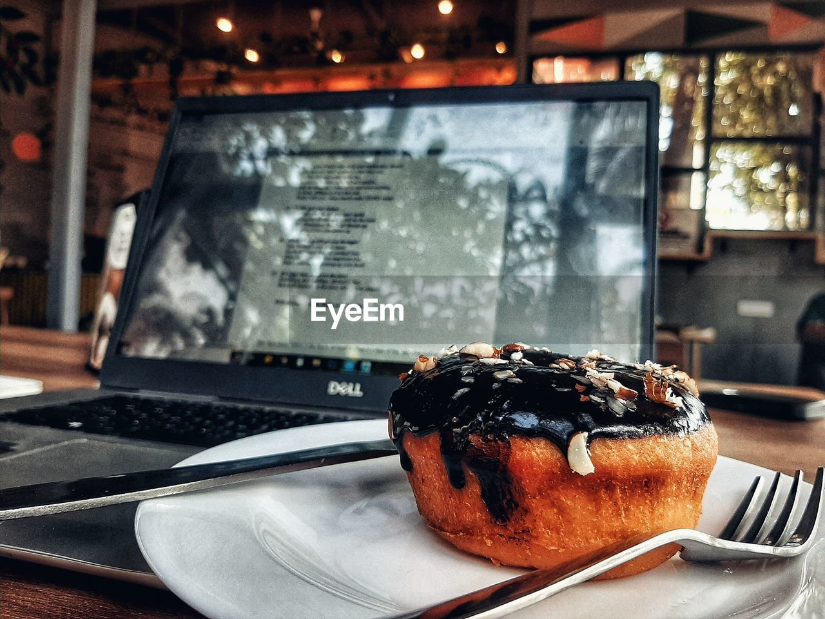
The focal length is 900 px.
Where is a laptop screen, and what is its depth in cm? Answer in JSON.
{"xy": [397, 235], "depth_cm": 46.1}
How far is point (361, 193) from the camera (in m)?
0.470
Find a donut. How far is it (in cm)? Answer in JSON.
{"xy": [552, 451], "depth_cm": 27.8}
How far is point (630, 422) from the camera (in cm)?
27.8
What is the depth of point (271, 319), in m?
0.462
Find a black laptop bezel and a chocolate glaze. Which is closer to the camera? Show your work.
Black laptop bezel: pixel (320, 379), depth: about 44.5 cm
Chocolate glaze: pixel (530, 411), depth: about 27.9 cm
Comparison: 27.9 < 44.5
Closer: chocolate glaze
